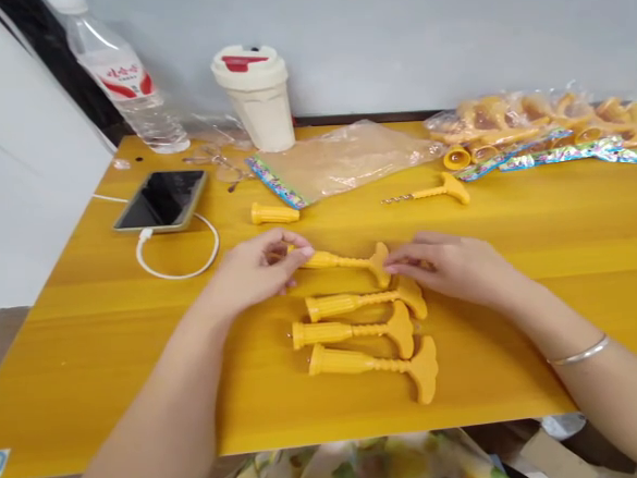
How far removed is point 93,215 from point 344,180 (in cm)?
32.6

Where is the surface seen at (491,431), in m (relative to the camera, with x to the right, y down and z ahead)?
(0.466, 0.692, 0.798)

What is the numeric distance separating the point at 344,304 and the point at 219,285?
11.5 centimetres

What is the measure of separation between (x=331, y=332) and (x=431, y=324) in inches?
3.87

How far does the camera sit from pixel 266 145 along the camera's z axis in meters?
0.561

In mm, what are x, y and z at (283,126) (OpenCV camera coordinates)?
(-44, -210, 537)

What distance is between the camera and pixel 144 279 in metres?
0.400

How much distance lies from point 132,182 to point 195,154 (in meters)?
0.103

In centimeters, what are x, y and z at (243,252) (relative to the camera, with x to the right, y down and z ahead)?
(-6.5, 1.8, 32.8)

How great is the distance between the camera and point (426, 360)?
28.9cm

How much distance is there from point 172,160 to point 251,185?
15.1 cm

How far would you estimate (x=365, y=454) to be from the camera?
1.152 feet

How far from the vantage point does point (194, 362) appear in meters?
0.274

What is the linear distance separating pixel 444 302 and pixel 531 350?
3.96 inches

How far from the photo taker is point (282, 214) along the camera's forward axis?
0.444 metres

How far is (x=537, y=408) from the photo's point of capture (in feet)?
0.827

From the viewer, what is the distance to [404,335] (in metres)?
0.308

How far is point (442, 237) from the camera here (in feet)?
1.000
